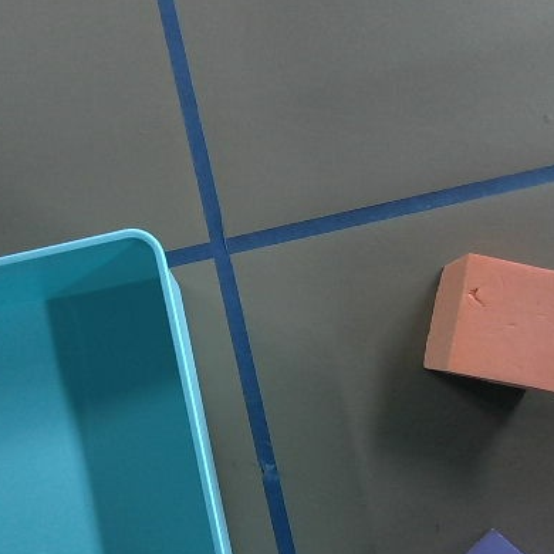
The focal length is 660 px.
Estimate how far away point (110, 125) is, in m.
0.397
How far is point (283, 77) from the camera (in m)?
0.395
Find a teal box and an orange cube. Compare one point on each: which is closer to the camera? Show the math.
Teal box: at (7, 485), depth ≈ 38.9 cm
Orange cube: at (506, 324), depth ≈ 32.9 cm
Compare the depths: 32.9 < 38.9
Closer to the camera: orange cube
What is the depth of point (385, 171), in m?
0.392
